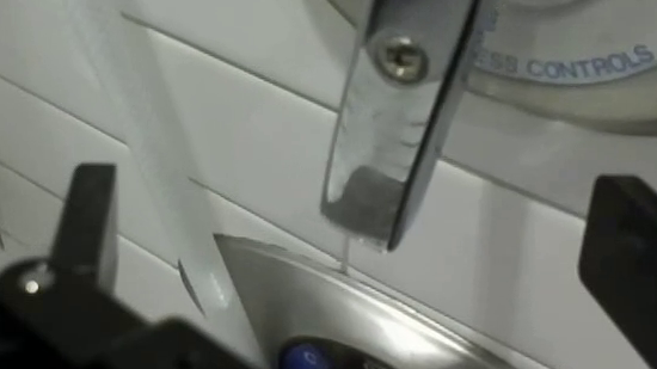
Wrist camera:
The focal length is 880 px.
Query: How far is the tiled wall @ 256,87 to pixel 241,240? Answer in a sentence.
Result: I'd say 9.2 cm.
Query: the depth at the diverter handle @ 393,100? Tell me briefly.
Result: Roughly 15.9 cm.
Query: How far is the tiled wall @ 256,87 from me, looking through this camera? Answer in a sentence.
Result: It's 28.3 cm away.
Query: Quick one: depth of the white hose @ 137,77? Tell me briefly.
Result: 31.0 cm or so.
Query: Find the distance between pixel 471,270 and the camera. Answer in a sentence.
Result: It's roughly 29.8 cm from the lens.
